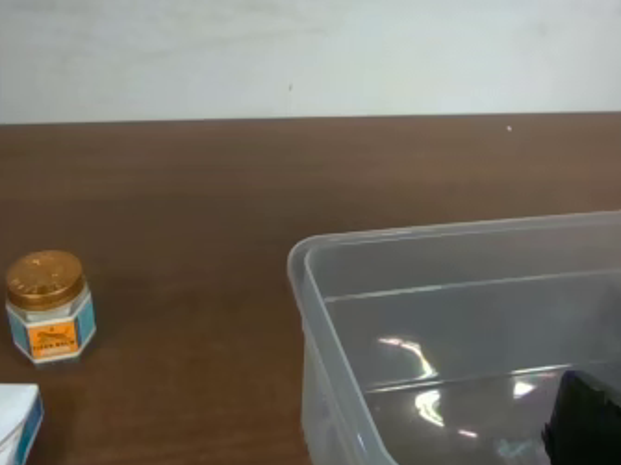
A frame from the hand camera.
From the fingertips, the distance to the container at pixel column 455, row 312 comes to 8.8 inches.
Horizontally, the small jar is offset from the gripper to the left.
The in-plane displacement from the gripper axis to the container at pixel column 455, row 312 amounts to 3.7 inches to the right and 4.3 inches down.
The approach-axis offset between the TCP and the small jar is 7.0 inches.
